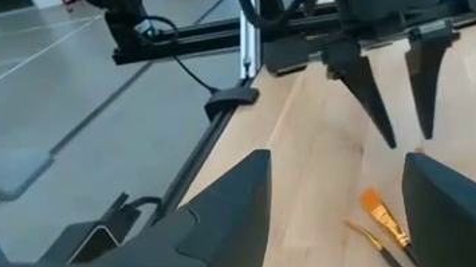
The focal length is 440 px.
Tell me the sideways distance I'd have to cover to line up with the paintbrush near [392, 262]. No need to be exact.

right 0.04 m

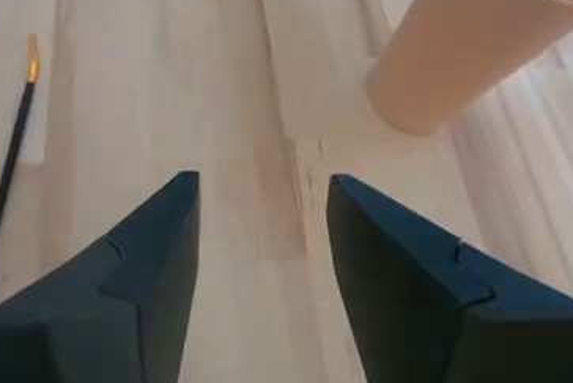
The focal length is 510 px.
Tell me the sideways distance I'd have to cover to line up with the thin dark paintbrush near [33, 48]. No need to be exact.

left 0.13 m

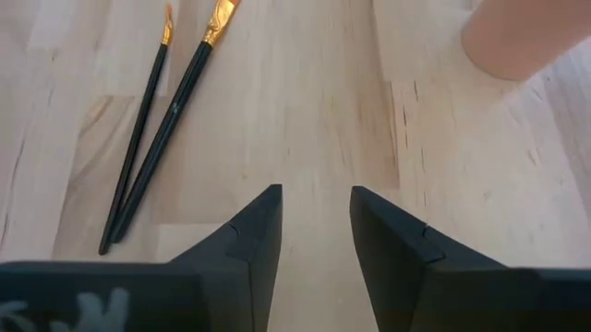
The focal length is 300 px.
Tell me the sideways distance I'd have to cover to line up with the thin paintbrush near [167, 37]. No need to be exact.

left 0.09 m

